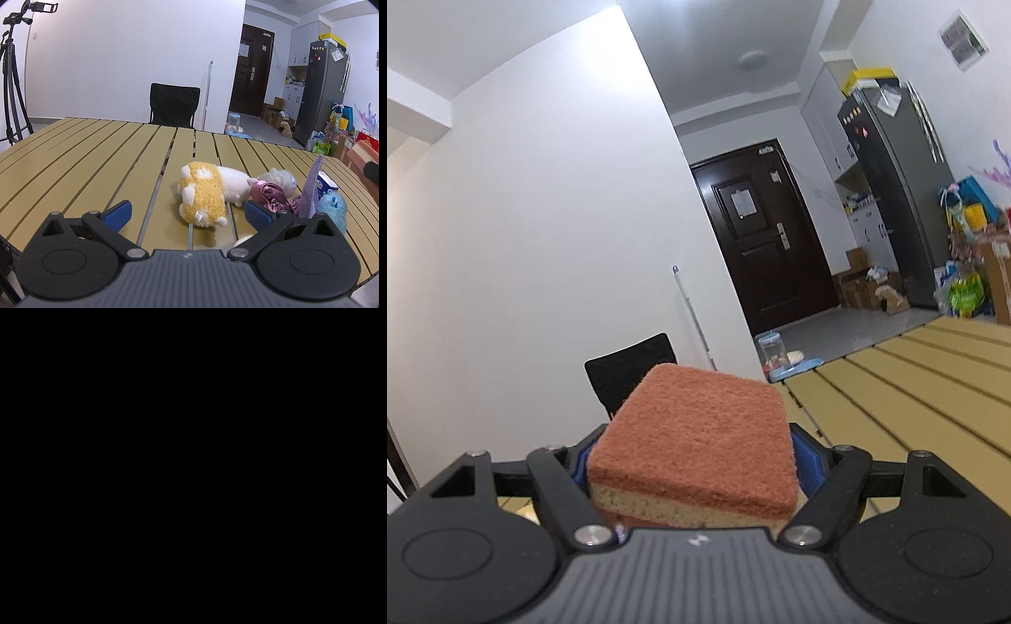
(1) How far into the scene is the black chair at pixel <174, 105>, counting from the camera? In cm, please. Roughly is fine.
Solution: 125 centimeters
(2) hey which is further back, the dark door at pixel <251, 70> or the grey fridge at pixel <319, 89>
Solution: the dark door
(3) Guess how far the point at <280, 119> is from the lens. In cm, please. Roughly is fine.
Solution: 312 centimeters
